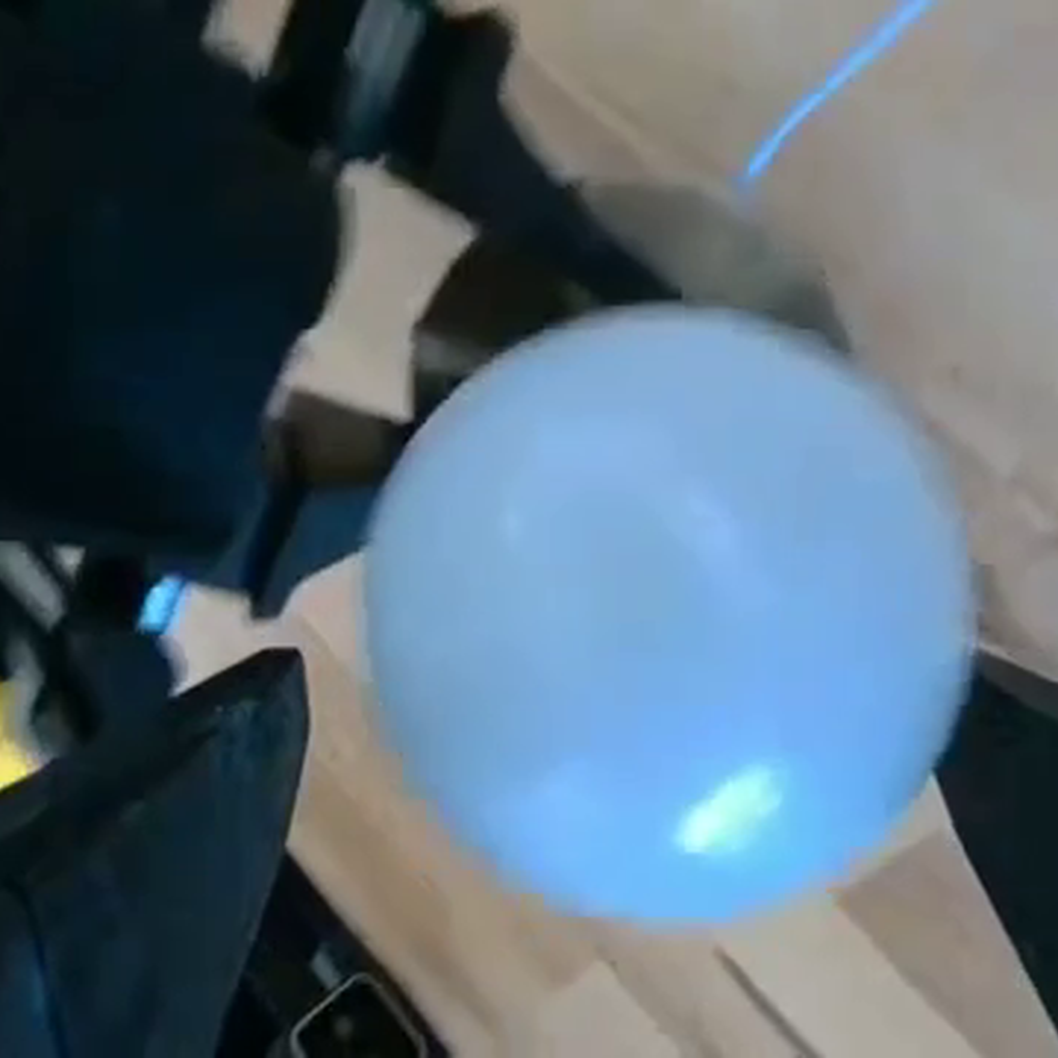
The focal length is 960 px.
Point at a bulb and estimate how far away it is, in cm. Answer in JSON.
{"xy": [671, 612], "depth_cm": 8.6}
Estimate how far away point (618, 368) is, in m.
0.092
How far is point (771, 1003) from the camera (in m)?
0.304
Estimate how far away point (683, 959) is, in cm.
31.8
